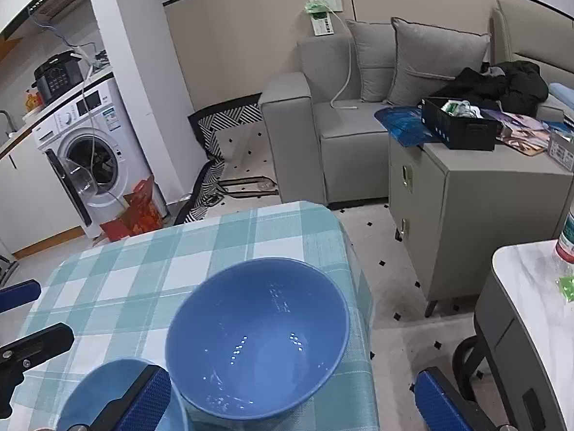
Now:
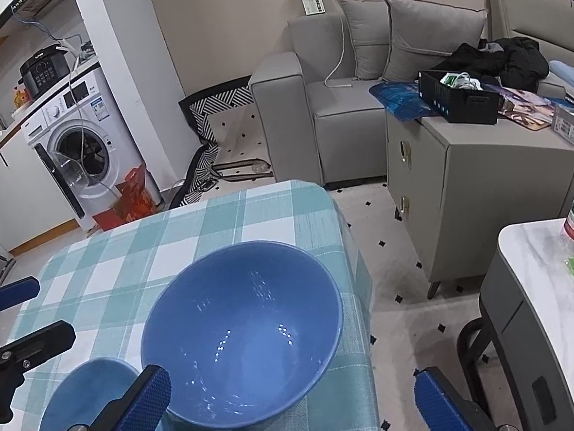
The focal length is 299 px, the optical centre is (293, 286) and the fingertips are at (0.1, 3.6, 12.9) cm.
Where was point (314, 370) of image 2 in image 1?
[321, 374]
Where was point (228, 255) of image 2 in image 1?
[243, 270]
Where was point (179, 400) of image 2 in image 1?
[197, 396]
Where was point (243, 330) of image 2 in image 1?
[256, 337]
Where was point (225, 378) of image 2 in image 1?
[238, 380]
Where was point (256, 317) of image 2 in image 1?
[269, 326]
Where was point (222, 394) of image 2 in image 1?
[236, 394]
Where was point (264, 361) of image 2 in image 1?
[275, 365]
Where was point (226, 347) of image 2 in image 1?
[242, 352]
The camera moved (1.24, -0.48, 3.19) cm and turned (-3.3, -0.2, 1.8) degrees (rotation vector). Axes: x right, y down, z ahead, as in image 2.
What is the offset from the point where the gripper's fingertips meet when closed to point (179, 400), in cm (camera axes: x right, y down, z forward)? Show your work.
Same point in image 1: (197, 396)
Lens distortion: too large to triangulate
Depth by eye ≈ 20.7 cm
Right of the camera ≈ -8.9 cm
Down from the camera ≈ 8.8 cm
Offset = (right, down, depth) - fingertips = (-8.9, 8.8, 20.7) - (0.1, 3.6, 12.9) = (-9.0, 5.2, 7.8) cm
Between the fingers? no
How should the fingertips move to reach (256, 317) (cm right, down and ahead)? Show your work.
Same point in image 1: (269, 326)
Lens distortion: small
With the camera's turn undone = (269, 326) rotated by (3.3, 0.2, -1.8) degrees = (271, 309)
Disparity in x = 271 - 256 = 15 px
Pixels from centre = 271 - 293 = -22 px
Depth = (focal length · move right - pixels from centre · move ahead) / disparity = (299 · 1.24 - (-22) · 3.19) / 15 = (370.76 - (-70.18)) / 15 = 440.94 / 15 = 29.4 cm
Right of the camera = (x - centre x) · depth / focal length = (256 - 293) · 29.4 / 299 = -3.6 cm
Down from the camera = (y - centre y) · depth / focal length = (317 - 286) · 29.4 / 299 = 3.0 cm
Offset = (right, down, depth) - fingertips = (-3.6, 3.0, 29.4) - (0.1, 3.6, 12.9) = (-3.7, -0.6, 16.5) cm
Between the fingers? no
